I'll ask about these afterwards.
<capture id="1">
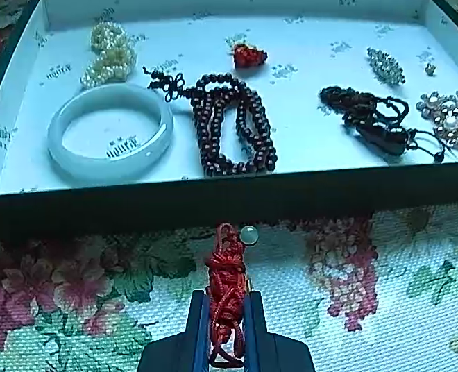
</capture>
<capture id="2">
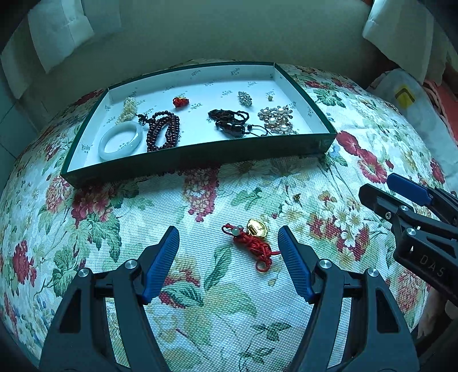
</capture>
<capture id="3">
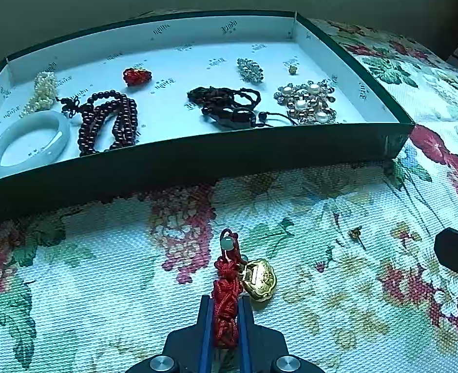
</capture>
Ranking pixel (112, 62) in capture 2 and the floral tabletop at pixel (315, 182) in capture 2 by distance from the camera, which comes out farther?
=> Pixel (112, 62) in capture 2 is the farther one.
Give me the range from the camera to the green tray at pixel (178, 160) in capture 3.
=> It's 0.153 meters away.
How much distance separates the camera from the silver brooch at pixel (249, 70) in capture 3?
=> I'd say 0.244 meters.
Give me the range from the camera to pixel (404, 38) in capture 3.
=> 0.472 meters, roughly.
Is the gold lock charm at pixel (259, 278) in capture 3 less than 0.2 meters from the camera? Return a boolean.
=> True
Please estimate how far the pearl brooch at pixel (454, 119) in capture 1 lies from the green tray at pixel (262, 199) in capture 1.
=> 0.147 meters
